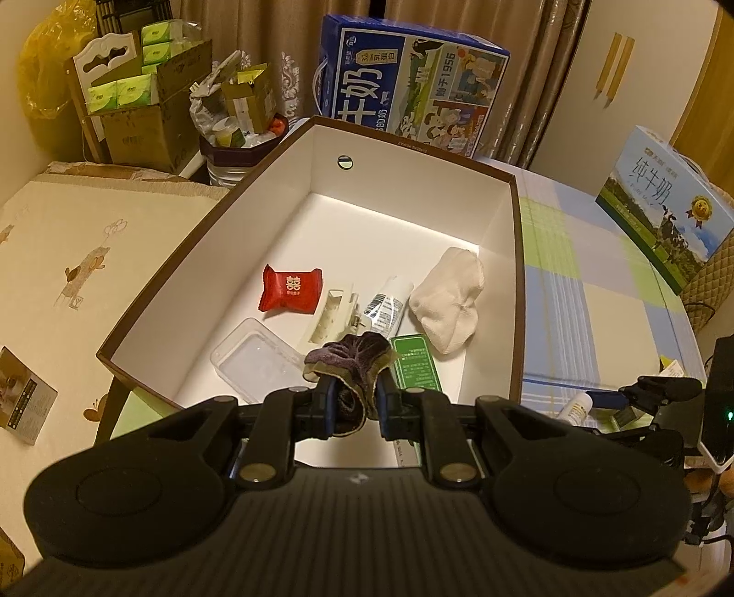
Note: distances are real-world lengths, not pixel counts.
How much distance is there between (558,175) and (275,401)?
1.357 meters

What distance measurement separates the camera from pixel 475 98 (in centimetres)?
46.7

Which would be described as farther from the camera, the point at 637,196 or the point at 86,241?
the point at 86,241

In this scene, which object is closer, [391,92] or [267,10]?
[391,92]

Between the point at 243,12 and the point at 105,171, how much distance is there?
0.917 meters

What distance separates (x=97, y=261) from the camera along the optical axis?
67.3cm

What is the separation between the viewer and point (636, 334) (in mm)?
376

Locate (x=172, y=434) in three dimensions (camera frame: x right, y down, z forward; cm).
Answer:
(-4.6, 3.5, 6.9)

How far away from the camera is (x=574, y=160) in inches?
38.13

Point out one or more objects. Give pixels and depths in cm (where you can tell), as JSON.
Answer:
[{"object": "white sock", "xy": [450, 299], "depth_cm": 30.3}, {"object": "clear plastic case", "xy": [257, 361]}, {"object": "brown box", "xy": [517, 285], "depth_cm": 24.5}, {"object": "red candy packet", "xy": [290, 290], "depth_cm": 32.1}, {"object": "white tube", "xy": [386, 306], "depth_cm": 32.7}, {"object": "blue milk carton", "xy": [404, 87], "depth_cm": 43.0}]

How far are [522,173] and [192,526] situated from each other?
0.707 metres

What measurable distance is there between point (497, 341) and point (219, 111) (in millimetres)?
1056

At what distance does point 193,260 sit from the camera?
0.777ft

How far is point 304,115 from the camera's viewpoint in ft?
4.923

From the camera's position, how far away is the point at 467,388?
284 mm

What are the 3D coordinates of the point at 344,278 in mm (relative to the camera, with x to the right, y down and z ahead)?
(-16, -13, 369)

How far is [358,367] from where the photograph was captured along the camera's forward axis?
0.443 ft

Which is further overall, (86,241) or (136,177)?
(136,177)
